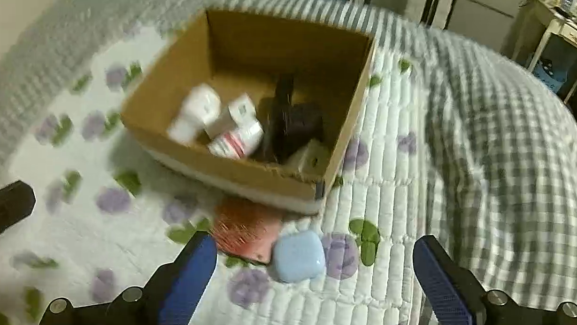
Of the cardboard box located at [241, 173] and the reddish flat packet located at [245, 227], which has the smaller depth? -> cardboard box
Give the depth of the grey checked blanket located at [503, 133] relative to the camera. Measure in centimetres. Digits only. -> 28.9
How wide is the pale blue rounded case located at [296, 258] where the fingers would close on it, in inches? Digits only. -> 2.0
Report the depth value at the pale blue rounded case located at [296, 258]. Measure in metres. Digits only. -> 0.260
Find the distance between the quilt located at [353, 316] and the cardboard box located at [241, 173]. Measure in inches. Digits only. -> 6.4
